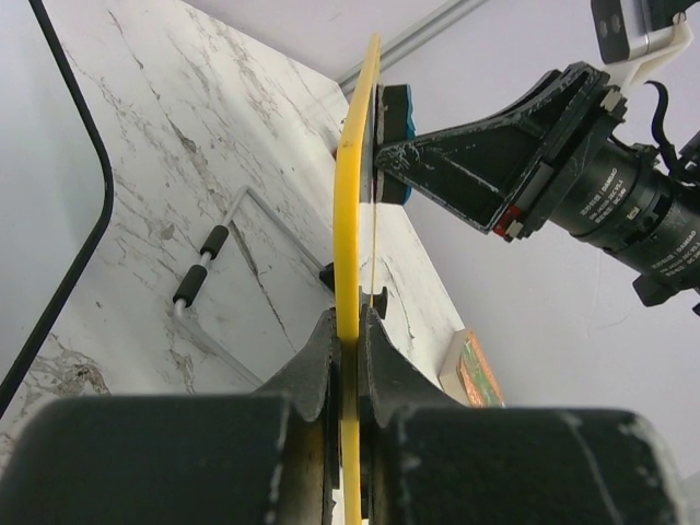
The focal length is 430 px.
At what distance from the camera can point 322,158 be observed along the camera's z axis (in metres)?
0.526

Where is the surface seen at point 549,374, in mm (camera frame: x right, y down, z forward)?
(374, 214, 825)

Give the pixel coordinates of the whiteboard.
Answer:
(348, 219)

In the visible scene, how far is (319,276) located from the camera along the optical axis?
0.382 m

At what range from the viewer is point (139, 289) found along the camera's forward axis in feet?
0.694

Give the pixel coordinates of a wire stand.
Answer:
(202, 268)

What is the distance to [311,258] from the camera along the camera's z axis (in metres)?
0.381

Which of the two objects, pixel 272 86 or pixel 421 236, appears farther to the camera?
pixel 421 236

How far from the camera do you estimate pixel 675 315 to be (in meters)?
0.724

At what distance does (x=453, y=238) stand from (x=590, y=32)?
0.397 m

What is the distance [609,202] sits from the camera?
0.239m

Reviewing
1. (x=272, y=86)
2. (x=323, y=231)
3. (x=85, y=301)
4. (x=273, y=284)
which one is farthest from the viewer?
(x=272, y=86)

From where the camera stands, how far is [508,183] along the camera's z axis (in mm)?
246

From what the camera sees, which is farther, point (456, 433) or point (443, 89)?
point (443, 89)

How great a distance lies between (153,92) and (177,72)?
48 millimetres

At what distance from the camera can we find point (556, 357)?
0.813m

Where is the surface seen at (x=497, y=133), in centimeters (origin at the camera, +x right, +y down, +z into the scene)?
(7.9, -7.3, 23.9)

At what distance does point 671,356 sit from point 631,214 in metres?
0.663

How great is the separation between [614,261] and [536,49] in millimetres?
384
